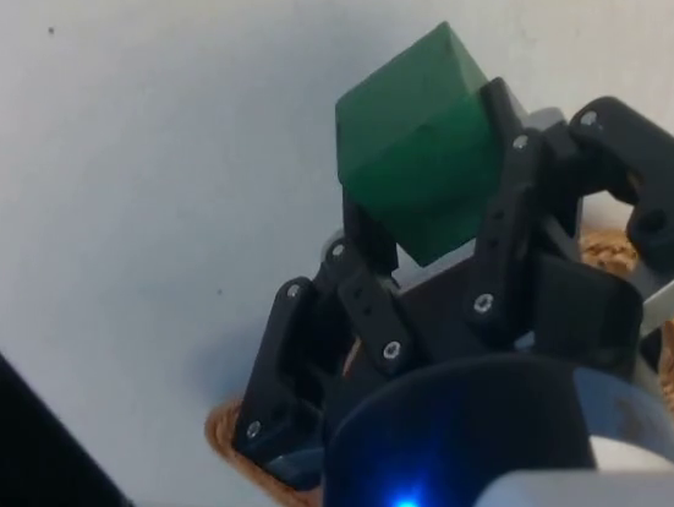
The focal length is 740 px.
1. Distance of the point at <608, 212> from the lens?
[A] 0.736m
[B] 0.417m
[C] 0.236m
[B]
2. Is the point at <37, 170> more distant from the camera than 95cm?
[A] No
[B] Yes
[A]
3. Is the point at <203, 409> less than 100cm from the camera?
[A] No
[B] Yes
[B]
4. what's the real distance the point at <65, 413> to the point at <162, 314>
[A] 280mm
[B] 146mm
[B]
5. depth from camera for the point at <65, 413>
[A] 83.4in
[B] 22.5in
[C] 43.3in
[B]
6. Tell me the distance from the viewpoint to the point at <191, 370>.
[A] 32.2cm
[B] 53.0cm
[B]
